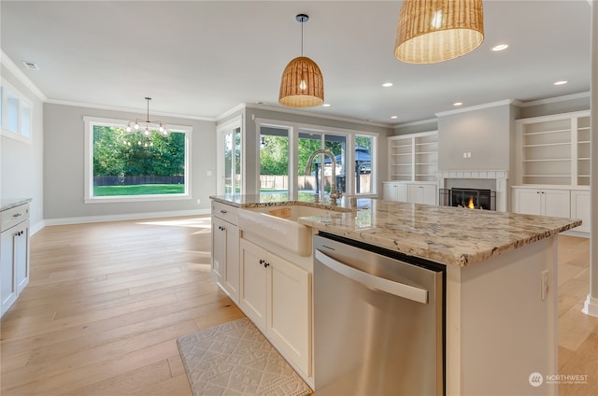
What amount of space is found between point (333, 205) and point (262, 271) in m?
0.64

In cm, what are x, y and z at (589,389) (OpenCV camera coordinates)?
(153, 101, 151)

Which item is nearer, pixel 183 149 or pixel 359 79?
pixel 359 79

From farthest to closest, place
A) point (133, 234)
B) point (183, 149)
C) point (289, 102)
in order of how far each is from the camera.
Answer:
point (183, 149), point (133, 234), point (289, 102)

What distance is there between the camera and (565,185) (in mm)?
5391

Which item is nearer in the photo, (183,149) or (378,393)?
(378,393)

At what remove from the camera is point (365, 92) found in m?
5.38

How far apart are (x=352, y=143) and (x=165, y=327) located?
22.3ft

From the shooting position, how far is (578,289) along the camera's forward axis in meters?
2.82

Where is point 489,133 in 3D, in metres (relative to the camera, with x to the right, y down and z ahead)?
(4.05, -1.38, 6.09)

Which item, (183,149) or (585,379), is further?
(183,149)

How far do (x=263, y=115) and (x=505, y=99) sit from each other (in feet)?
16.5

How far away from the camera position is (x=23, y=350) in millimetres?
1807

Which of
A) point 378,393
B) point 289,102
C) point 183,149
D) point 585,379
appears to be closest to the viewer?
point 378,393

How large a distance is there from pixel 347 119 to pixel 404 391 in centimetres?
744

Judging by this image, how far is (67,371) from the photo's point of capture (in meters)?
1.64

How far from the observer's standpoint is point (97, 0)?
101 inches

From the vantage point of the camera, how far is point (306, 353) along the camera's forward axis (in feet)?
4.80

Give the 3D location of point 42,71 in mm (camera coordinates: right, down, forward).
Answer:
(-3876, -1913, 4324)

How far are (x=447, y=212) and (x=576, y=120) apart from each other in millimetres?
5866

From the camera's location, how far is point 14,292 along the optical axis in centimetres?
236

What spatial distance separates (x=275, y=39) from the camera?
330 cm

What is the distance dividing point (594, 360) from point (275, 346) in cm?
195
